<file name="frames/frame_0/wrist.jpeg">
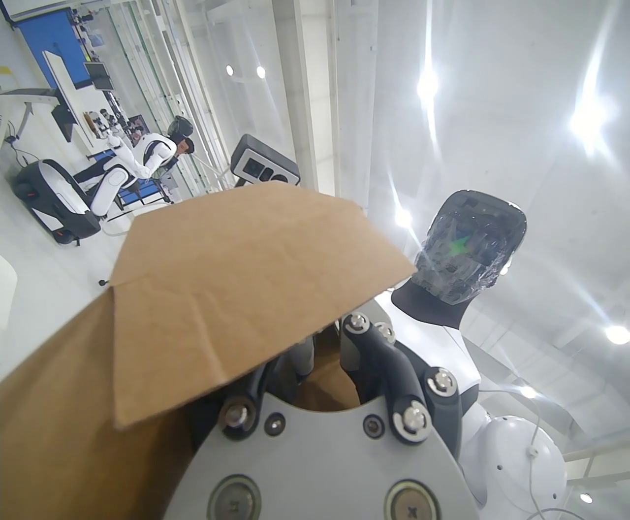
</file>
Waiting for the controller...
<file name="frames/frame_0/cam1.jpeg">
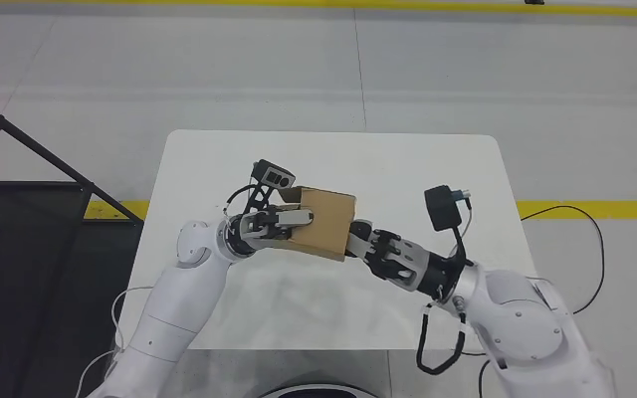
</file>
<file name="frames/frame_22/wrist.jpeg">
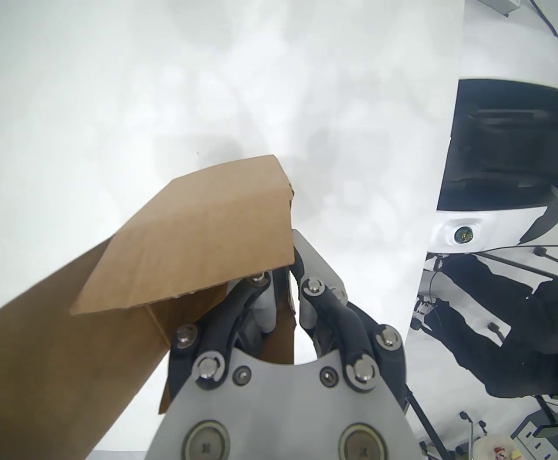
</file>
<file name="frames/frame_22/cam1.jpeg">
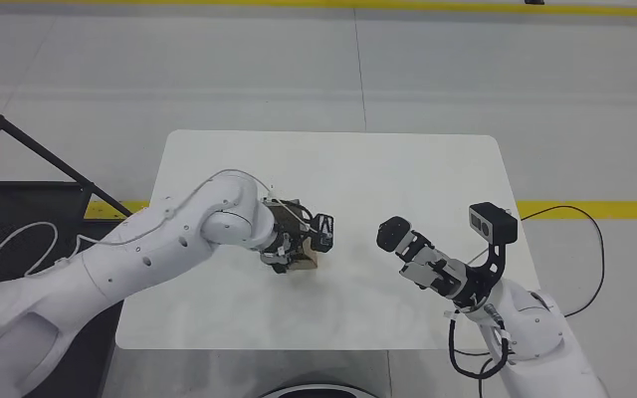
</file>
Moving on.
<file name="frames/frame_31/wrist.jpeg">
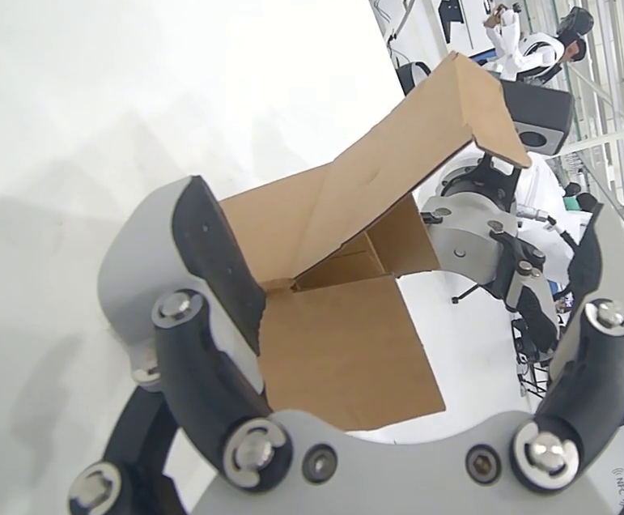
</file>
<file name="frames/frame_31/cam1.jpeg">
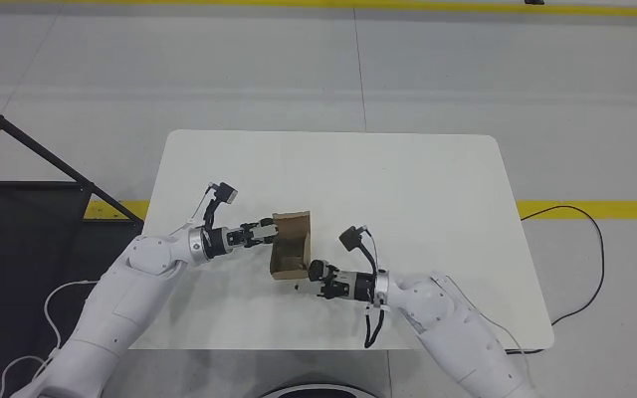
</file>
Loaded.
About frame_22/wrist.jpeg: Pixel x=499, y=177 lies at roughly 0.5 m from the camera.
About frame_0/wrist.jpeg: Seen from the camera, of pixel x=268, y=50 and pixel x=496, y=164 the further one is pixel x=268, y=50.
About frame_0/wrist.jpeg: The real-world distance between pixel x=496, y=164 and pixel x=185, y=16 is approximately 6.5 m.
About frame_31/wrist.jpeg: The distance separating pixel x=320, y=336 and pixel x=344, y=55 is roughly 0.4 m.
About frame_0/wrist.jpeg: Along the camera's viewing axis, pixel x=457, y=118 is 3.6 m out.
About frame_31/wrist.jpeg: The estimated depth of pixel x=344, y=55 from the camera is 0.5 m.
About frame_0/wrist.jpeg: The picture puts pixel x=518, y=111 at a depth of 3.0 m.
